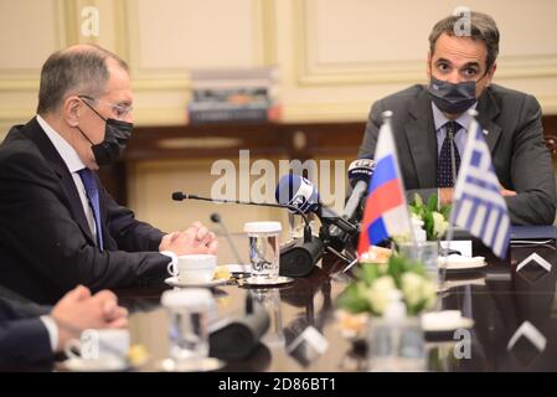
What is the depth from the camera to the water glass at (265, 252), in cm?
465.1
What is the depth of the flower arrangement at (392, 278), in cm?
275.3
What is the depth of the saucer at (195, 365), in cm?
289.4
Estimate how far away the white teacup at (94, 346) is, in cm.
298.0
